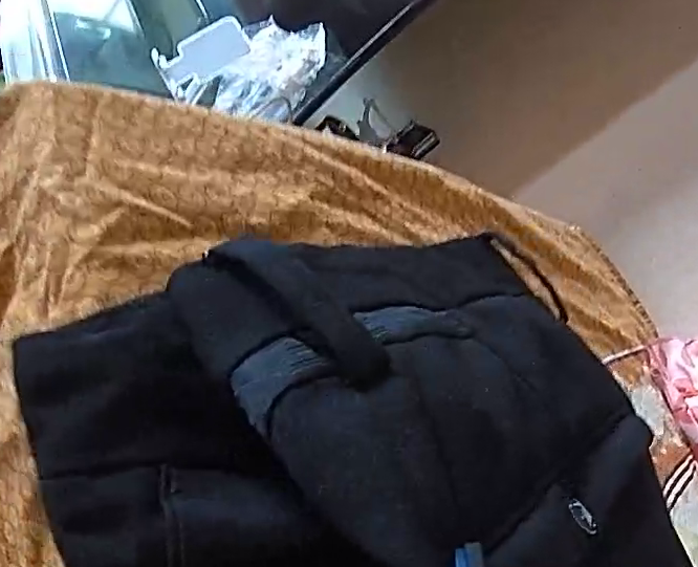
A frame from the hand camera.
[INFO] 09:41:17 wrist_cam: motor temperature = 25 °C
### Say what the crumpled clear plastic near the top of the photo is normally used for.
Wrapping or packaging things

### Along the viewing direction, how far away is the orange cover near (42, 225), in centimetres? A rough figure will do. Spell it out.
eighteen centimetres

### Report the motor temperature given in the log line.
25 °C

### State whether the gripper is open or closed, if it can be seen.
No gripper is clearly visible

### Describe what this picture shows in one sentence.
A black fabric item with grey panels and a strap lies on a patterned orange-brown cloth, with clear plastic wrapping and other clutter behind it and something pink at the right.

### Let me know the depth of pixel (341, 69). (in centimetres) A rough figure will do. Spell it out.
seventy centimetres

